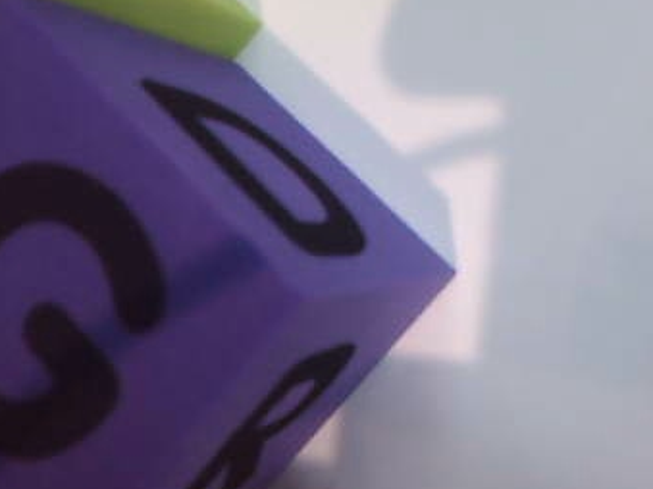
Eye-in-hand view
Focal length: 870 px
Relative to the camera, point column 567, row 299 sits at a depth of 0.122 m.
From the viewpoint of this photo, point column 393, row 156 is 0.132 m away.
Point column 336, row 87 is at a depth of 0.136 m.
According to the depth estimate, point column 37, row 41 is 0.089 m from the camera.
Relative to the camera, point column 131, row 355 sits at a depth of 0.083 m.
